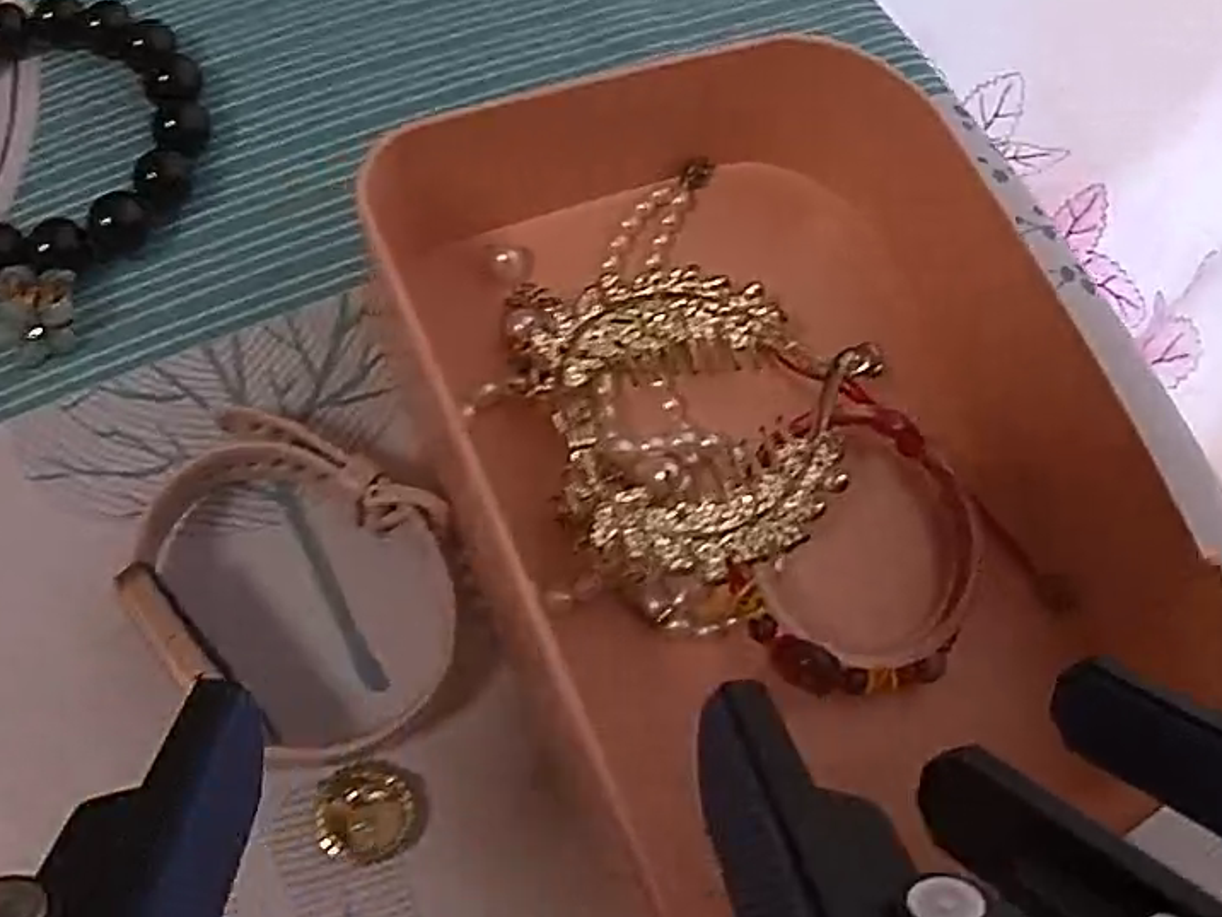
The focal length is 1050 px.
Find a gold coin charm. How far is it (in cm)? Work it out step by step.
Pixel: (362, 810)
Edges: (314, 812), (424, 812)
Size in the image = 424 - 314 = 110 px
Actual size ≈ 2.1 cm
Depth = focal length × actual size / size in the image = 1050 × 2.1 / 110 = 20.0 cm
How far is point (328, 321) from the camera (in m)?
0.234
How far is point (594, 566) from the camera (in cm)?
20.9
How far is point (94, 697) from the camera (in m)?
0.197
